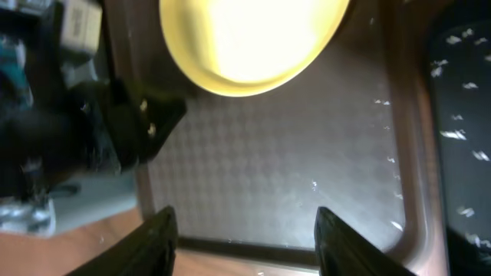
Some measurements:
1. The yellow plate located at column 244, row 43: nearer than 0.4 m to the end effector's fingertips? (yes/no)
yes
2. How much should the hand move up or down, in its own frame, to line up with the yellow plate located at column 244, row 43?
up: 0.054 m
